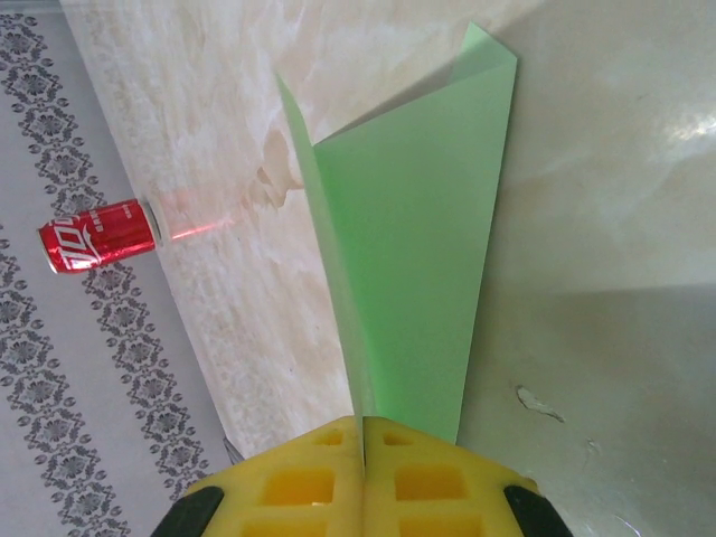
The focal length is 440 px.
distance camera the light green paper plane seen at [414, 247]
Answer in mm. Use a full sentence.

The light green paper plane seen at [414, 247] has a depth from the camera of 110 mm.

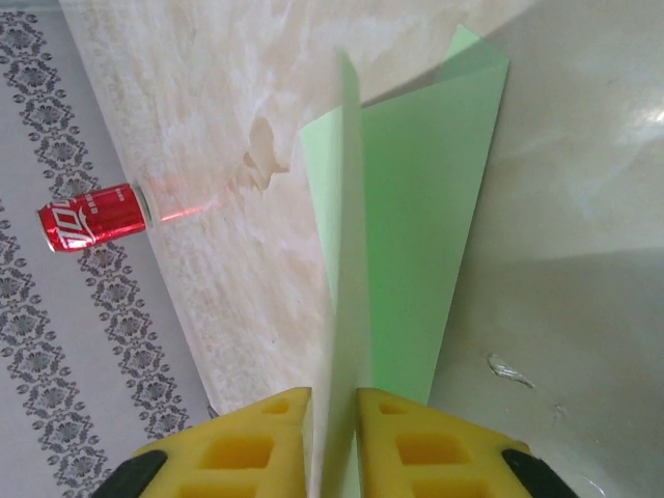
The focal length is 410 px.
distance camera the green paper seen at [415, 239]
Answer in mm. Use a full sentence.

The green paper seen at [415, 239] has a depth from the camera of 107 mm.

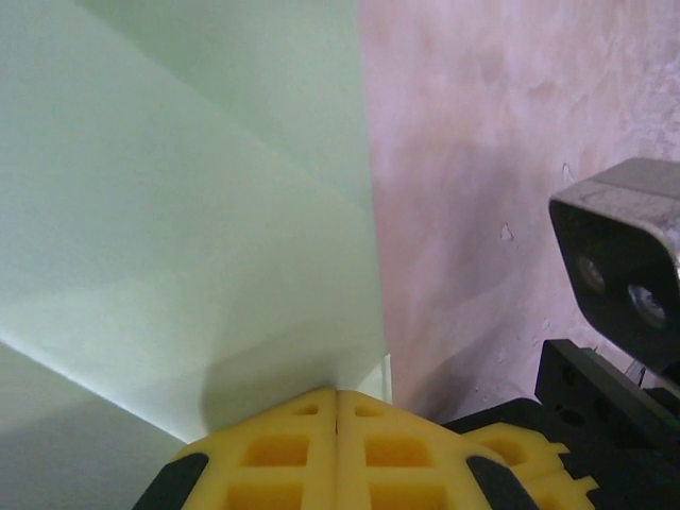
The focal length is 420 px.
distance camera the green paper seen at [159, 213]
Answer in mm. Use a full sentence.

The green paper seen at [159, 213] has a depth from the camera of 58 mm.

